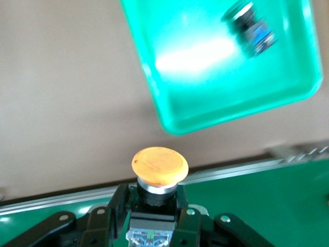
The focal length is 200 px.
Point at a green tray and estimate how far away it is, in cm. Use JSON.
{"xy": [179, 103], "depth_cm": 34.3}
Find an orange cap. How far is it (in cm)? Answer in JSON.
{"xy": [160, 166], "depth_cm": 13.7}
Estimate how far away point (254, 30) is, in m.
0.278
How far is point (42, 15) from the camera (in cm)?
33.2
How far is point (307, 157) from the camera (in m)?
0.285
